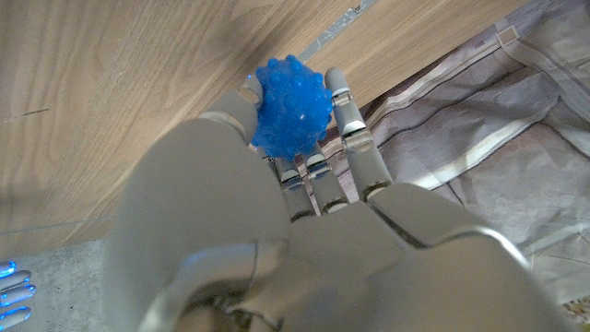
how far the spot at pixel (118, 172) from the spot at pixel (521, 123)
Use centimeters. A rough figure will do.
66 cm
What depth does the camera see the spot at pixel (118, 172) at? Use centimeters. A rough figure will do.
34 cm
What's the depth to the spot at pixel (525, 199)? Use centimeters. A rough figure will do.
34 cm
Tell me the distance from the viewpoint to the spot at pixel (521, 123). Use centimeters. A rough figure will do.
34 cm
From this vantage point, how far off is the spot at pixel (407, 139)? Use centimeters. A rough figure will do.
43 cm
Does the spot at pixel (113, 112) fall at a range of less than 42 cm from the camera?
yes
